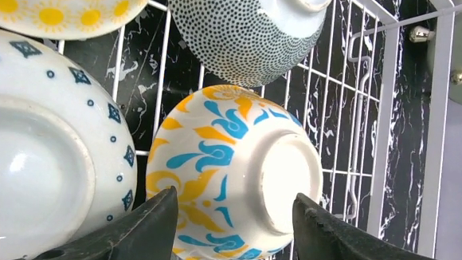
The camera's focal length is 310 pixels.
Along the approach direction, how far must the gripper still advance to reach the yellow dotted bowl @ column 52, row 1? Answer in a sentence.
The yellow dotted bowl @ column 52, row 1 is 4.5 cm ahead.
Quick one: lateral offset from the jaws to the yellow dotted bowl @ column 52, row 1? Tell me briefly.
Something like 7.2 cm to the left.
